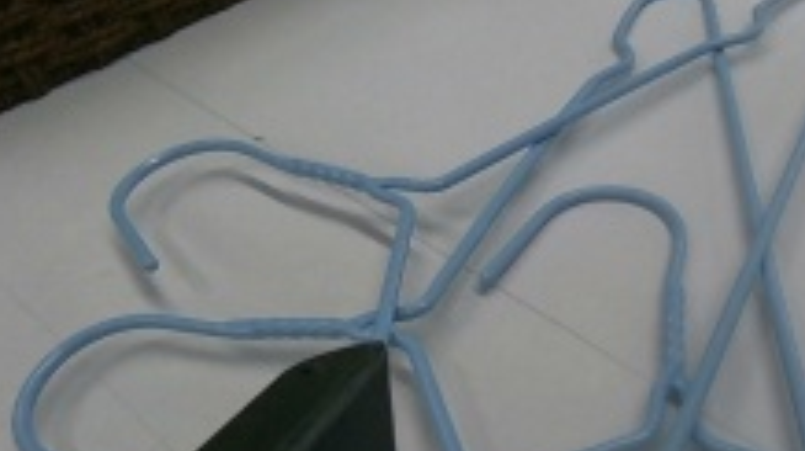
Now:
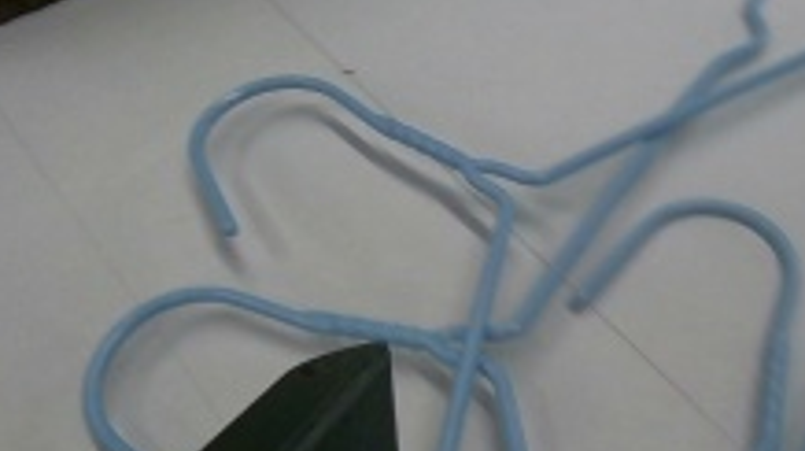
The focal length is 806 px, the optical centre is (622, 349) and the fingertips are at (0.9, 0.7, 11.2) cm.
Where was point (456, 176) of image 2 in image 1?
[361, 198]
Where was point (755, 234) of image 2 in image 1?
[642, 209]
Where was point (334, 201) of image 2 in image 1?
[249, 235]
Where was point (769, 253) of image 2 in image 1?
[657, 221]
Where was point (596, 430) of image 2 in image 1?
[510, 383]
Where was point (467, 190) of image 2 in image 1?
[372, 211]
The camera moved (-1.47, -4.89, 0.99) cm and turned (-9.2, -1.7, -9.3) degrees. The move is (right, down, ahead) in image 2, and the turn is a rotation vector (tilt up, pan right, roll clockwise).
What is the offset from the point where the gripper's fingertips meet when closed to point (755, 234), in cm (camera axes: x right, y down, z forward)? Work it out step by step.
In image 1: (642, 209)
Lens distortion: small
With the camera's turn undone = (642, 209) rotated by (9.2, 1.7, 9.3) degrees = (701, 78)
Parallax in y = 78 - 234 = -156 px
Pixels from centre = 78 - 349 = -271 px
Depth = (focal length * move down - pixels from centre * move ahead) / parallax = (806 * (-4.89) - (-271) * 0.99) / (-156) = (-3941.34 - (-268.29)) / (-156) = -3673.05 / (-156) = 23.5 cm
Right of the camera = (x - centre x) * depth / focal length = (755 - 622) * 23.5 / 806 = 3.9 cm
Down from the camera = (y - centre y) * depth / focal length = (234 - 349) * 23.5 / 806 = -3.4 cm
From the fingertips = (right, down, depth) - fingertips = (3.9, -3.4, 23.5) - (0.9, 0.7, 11.2) = (3.0, -4.1, 12.3) cm
Between the fingers? no
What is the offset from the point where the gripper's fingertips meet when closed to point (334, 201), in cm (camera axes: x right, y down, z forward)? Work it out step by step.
In image 1: (249, 235)
Lens distortion: small
With the camera's turn undone = (249, 235) rotated by (9.2, 1.7, 9.3) degrees = (297, 42)
Parallax in y = 42 - 201 = -159 px
Pixels from centre = 42 - 349 = -307 px
Depth = (focal length * move down - pixels from centre * move ahead) / parallax = (806 * (-4.89) - (-307) * 0.99) / (-159) = (-3941.34 - (-303.93)) / (-159) = -3637.41 / (-159) = 22.9 cm
Right of the camera = (x - centre x) * depth / focal length = (334 - 622) * 22.9 / 806 = -8.2 cm
Down from the camera = (y - centre y) * depth / focal length = (201 - 349) * 22.9 / 806 = -4.2 cm
From the fingertips = (right, down, depth) - fingertips = (-8.2, -4.2, 22.9) - (0.9, 0.7, 11.2) = (-9.1, -4.9, 11.7) cm
Between the fingers? no
